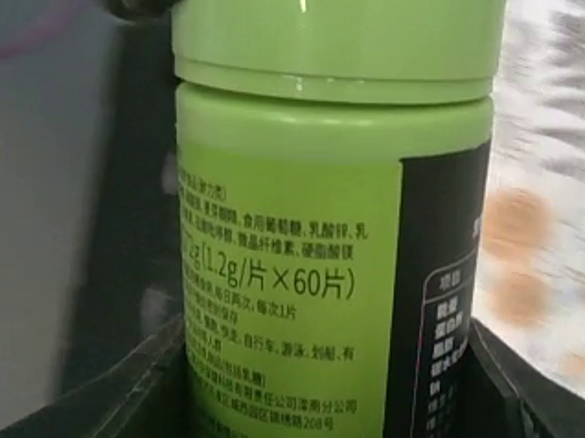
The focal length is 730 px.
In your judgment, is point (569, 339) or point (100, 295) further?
point (100, 295)

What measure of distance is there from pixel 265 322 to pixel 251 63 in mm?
36

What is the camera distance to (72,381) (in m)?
0.394

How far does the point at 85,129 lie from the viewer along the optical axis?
0.471m

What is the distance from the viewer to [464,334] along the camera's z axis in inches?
4.55

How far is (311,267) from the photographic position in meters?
0.099

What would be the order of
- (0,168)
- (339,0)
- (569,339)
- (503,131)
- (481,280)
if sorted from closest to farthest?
(339,0) < (569,339) < (481,280) < (503,131) < (0,168)

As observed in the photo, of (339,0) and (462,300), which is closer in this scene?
(339,0)

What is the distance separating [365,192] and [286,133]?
0.50 inches

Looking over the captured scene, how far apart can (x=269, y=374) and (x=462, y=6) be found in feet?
0.188

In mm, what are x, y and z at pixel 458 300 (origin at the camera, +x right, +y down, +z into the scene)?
(26, 13, 110)

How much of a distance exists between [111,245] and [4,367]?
0.089 meters

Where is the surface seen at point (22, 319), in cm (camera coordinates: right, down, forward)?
(-15.4, 5.8, 42.1)

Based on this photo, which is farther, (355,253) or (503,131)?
(503,131)

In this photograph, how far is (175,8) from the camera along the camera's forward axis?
10.3cm

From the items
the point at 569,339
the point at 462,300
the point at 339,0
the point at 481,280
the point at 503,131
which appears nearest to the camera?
the point at 339,0

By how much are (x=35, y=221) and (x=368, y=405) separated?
0.384 m

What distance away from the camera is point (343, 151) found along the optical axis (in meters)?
0.093

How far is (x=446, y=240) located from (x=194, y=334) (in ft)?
0.143

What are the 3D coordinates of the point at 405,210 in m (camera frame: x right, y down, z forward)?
(0.015, -0.001, 0.097)

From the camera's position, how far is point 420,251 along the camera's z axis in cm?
10.0

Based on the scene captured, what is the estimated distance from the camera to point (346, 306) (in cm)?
10.0

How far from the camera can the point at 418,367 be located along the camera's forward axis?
10.7 centimetres
